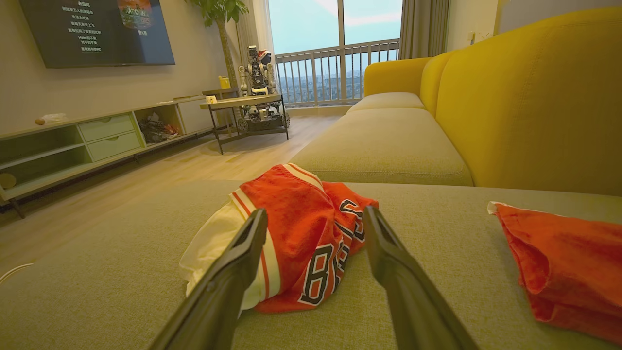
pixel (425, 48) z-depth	10.4 ft.
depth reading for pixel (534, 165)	1.7 ft.
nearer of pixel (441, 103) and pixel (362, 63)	Pixel (441, 103).
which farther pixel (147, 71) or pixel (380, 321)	Pixel (147, 71).
